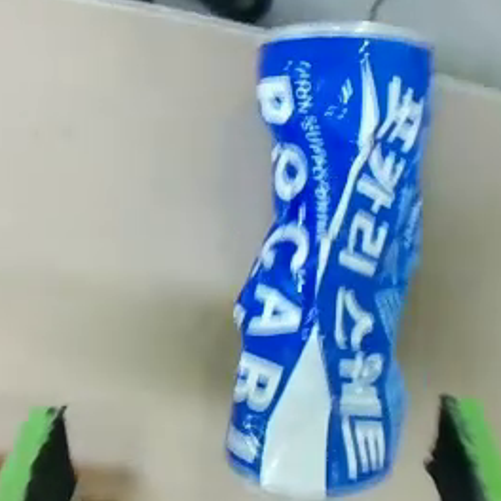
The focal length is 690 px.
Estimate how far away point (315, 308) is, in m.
0.182
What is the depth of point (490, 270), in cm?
22.2
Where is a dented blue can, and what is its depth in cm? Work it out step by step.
Location: (327, 268)
Edges: (306, 498), (351, 25)
Apparent span = sqrt((351 - 306)**2 + (498 - 25)**2) = 475 px
Real span ~ 12.9 cm
Depth = focal length * real span / apparent span = 690 * 12.9 / 475 = 18.7 cm
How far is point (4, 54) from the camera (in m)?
0.239
